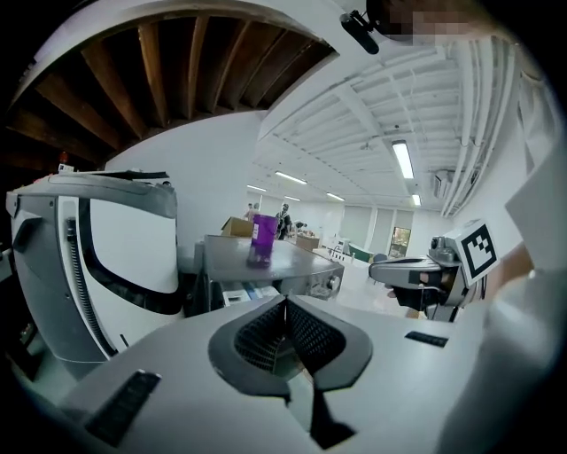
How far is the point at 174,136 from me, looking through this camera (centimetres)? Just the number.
106
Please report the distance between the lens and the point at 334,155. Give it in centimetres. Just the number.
267
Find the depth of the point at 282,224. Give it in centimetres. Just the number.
376
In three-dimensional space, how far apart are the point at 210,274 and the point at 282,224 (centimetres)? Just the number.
346
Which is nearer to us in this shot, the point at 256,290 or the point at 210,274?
point at 210,274
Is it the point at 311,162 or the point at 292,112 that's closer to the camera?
point at 292,112
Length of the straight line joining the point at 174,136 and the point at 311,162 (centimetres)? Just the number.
293
